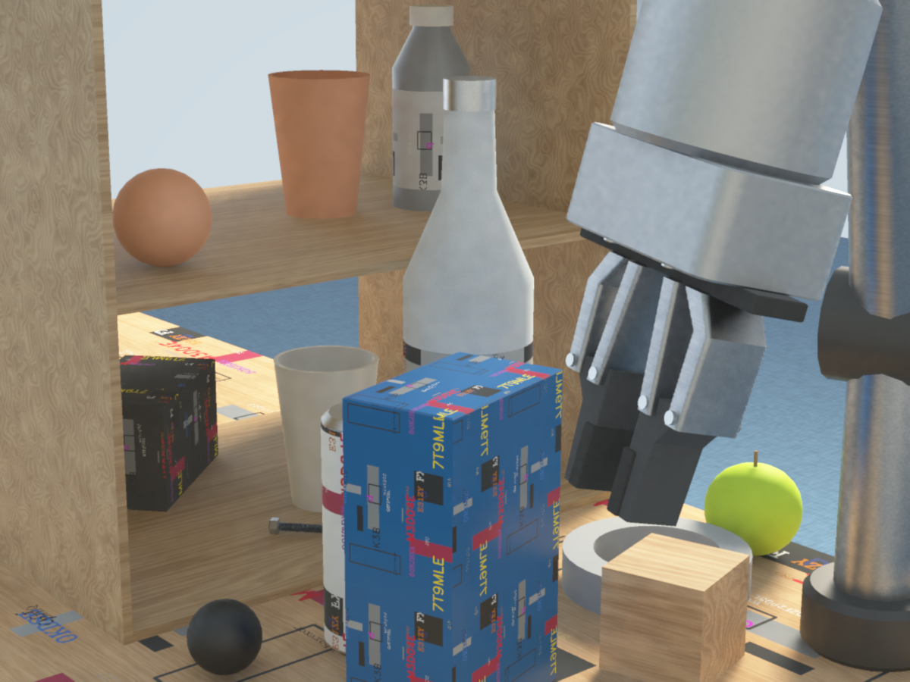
closer to camera (the block at column 673, row 611 vs the cup at column 320, row 139) ... the block
the bolt at column 292, row 527 distance from lens ... 1043 mm
larger camera distance the bottle at column 422, row 105 or point column 591, row 583 ... the bottle at column 422, row 105
